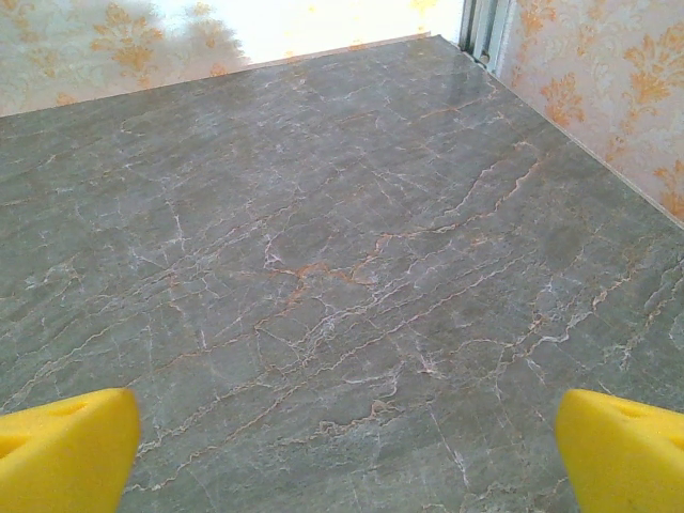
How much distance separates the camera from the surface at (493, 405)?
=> 17.1 cm
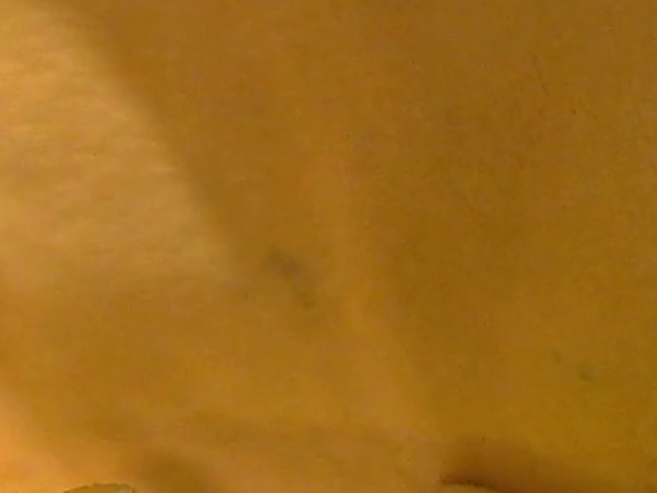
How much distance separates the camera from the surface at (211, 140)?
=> 7.1 cm
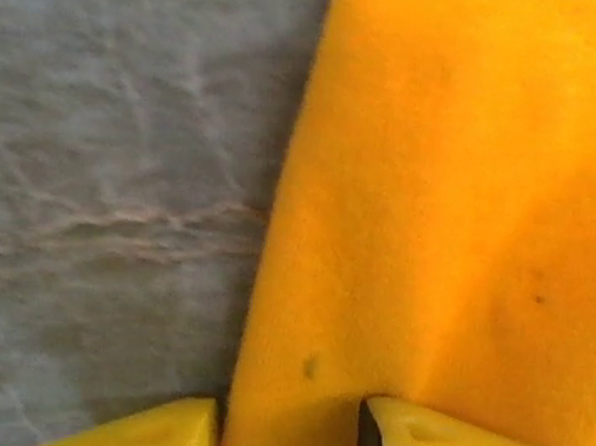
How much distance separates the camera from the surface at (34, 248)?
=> 7.5 cm
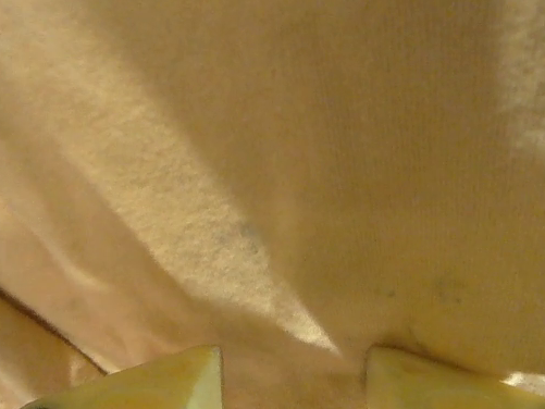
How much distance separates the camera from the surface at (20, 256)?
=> 10.1 cm
